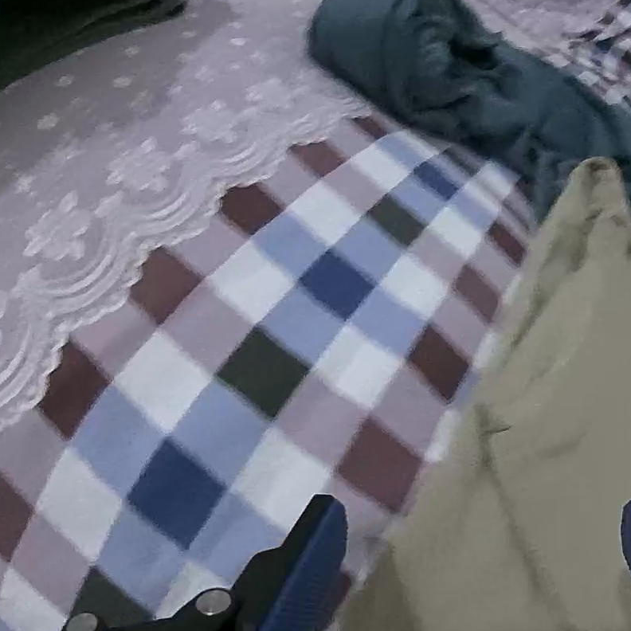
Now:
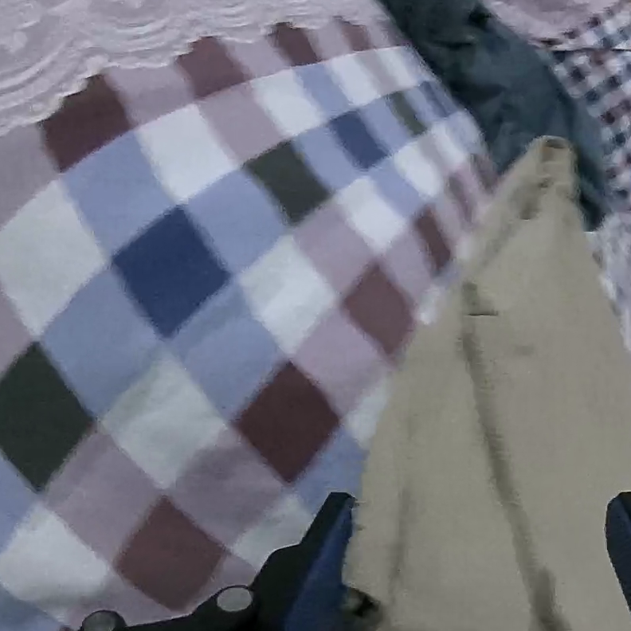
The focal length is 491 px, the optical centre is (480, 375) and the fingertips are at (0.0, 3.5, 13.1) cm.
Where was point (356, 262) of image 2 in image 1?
[347, 428]
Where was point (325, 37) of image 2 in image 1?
[281, 180]
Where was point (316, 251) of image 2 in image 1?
[302, 433]
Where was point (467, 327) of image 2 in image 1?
[485, 447]
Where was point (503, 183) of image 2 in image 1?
[538, 240]
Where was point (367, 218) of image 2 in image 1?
[355, 375]
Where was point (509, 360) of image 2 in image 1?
[532, 471]
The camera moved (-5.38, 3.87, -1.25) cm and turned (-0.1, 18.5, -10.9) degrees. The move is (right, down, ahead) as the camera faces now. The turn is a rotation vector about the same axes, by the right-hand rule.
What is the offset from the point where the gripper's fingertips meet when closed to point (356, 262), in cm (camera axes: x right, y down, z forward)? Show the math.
Same point in image 1: (347, 428)
Lens distortion: small
Without the rotation = (347, 428) rotated by (0.1, -18.5, 10.9) degrees = (145, 389)
Parallax in x = 145 - 356 = -211 px
Pixels from centre = 145 - 480 = -335 px
Depth = (focal length * move right - pixels from centre * move ahead) / parallax = (491 * (-5.38) - (-335) * (-1.25)) / (-211) = (-2641.58 - 418.75) / (-211) = -3060.33 / (-211) = 14.5 cm
Right of the camera ≈ -3.8 cm
Down from the camera ≈ -3.5 cm
Offset = (right, down, depth) - fingertips = (-3.8, -3.5, 14.5) - (0.0, 3.5, 13.1) = (-3.8, -7.0, 1.4) cm
Is that point where the fingertips would close? no
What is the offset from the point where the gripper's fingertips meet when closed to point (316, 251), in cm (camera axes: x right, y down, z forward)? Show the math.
Same point in image 1: (302, 433)
Lens distortion: large, but it mostly cancels out here
Without the rotation = (302, 433) rotated by (0.1, -18.5, 10.9) degrees = (81, 385)
Parallax in x = 81 - 316 = -235 px
Pixels from centre = 81 - 480 = -399 px
Depth = (focal length * move right - pixels from centre * move ahead) / parallax = (491 * (-5.38) - (-399) * (-1.25)) / (-235) = (-2641.58 - 498.75) / (-235) = -3140.33 / (-235) = 13.4 cm
Right of the camera ≈ -4.8 cm
Down from the camera ≈ -3.6 cm
Offset = (right, down, depth) - fingertips = (-4.8, -3.6, 13.4) - (0.0, 3.5, 13.1) = (-4.8, -7.1, 0.3) cm
Is that point where the fingertips would close? no
